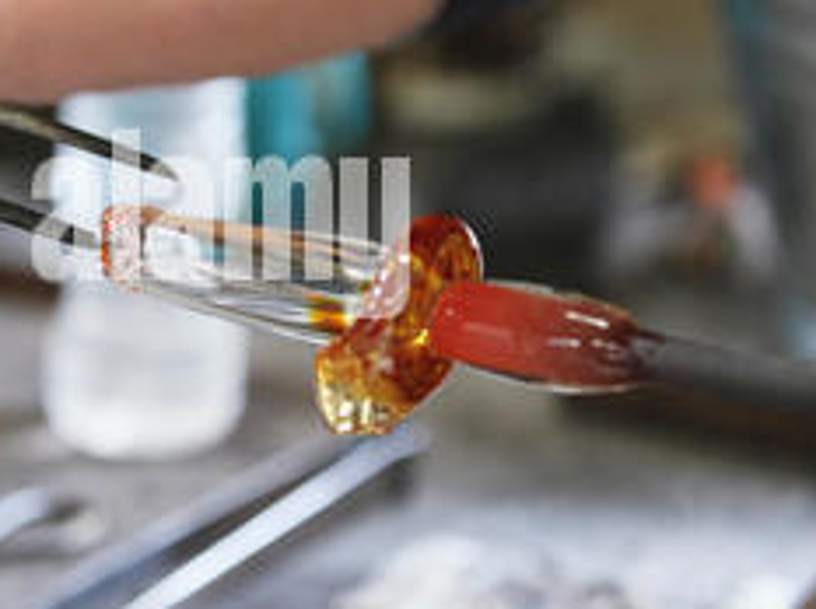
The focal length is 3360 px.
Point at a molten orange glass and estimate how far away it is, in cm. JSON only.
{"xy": [376, 306], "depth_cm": 94.3}
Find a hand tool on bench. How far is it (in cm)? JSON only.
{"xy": [162, 540], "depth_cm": 127.6}
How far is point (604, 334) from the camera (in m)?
0.92
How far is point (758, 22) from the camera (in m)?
1.54
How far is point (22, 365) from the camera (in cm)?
150.1
